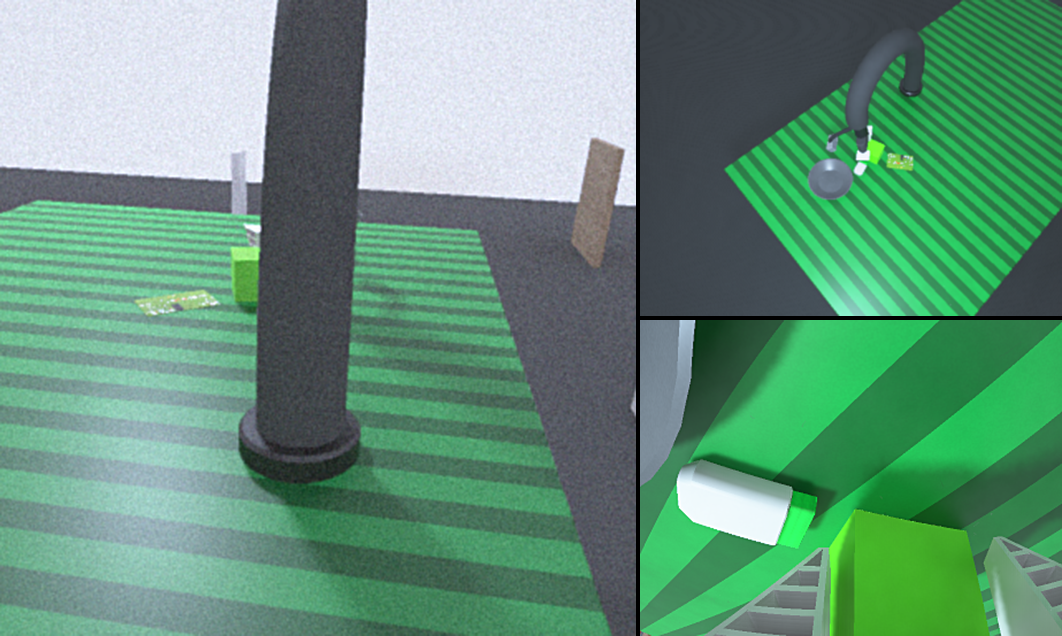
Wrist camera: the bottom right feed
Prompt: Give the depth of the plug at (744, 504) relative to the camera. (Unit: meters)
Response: 0.098 meters

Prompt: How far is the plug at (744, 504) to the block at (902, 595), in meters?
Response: 0.060 meters

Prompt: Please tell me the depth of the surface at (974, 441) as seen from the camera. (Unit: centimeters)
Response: 9.2 centimeters

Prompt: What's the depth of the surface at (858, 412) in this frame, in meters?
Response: 0.085 meters

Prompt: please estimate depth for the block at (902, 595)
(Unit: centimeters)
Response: 9.9 centimeters

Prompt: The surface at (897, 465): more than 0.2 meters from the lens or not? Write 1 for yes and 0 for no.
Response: 0

